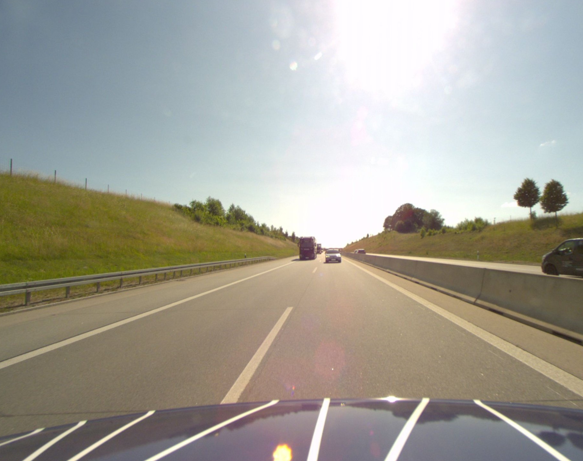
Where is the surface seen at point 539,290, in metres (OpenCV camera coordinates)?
(4.80, 1.15, 5.02)

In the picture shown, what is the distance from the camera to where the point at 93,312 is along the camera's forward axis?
9.36 m

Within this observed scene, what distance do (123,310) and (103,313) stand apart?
19.3 inches

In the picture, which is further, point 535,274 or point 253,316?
point 535,274

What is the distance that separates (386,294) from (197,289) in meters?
8.58

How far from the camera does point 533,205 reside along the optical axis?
1488 inches

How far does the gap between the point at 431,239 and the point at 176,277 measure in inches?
2577

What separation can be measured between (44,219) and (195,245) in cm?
1232

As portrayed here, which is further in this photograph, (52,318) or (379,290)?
(379,290)

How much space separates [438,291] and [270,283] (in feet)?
27.1

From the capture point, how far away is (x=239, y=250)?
42.9 metres

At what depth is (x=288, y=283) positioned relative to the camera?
14466 millimetres

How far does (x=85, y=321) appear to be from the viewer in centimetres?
809

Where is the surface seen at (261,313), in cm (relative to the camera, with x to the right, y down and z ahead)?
(-73, 223, 780)

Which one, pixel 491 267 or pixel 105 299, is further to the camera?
pixel 491 267

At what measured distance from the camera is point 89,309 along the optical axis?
1009 centimetres

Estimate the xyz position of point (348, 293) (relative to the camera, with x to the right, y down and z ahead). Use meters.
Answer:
(2.18, 2.31, 10.43)

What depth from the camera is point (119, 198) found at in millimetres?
36087

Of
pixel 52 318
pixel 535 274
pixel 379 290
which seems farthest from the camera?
pixel 535 274

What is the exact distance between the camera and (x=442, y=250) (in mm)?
50662

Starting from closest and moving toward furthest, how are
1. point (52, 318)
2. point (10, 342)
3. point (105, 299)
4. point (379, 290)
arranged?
point (10, 342), point (52, 318), point (379, 290), point (105, 299)

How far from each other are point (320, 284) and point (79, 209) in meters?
20.2

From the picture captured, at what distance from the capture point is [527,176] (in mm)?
38418
